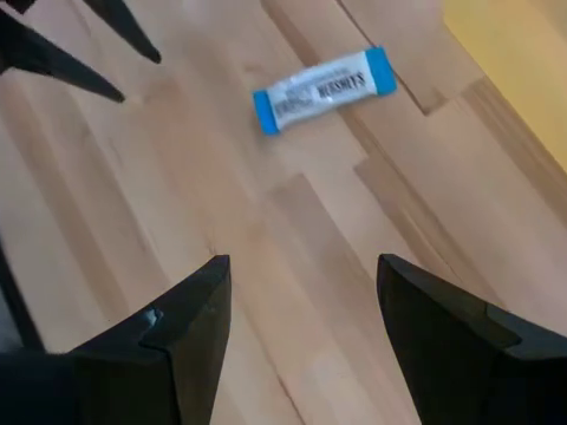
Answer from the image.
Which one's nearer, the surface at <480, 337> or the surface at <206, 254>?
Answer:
The surface at <480, 337> is nearer.
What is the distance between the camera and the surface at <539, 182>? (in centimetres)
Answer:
That's 22.8 cm.
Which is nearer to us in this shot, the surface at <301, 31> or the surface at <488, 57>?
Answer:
The surface at <488, 57>, by the look of it.
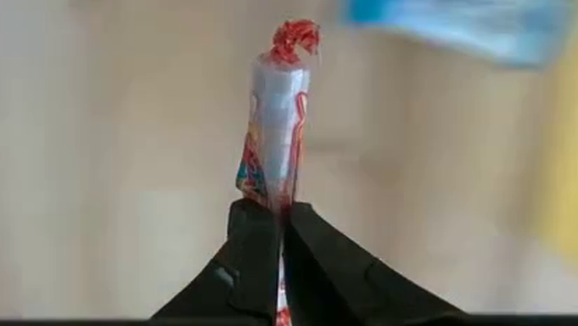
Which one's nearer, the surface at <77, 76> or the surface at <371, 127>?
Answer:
The surface at <77, 76> is nearer.
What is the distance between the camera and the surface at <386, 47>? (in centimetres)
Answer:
That's 20.1 cm.
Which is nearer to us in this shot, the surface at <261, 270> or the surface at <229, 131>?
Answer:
The surface at <261, 270>, by the look of it.
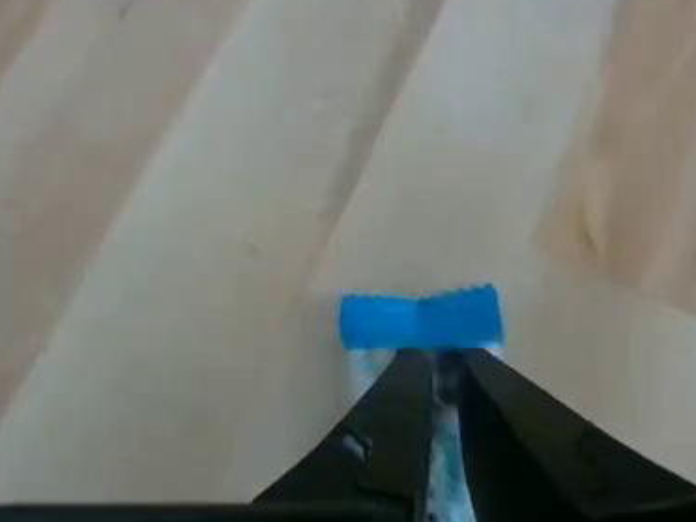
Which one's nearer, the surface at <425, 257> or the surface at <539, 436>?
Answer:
The surface at <539, 436> is nearer.
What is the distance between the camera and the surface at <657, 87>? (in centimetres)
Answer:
That's 15.6 cm.
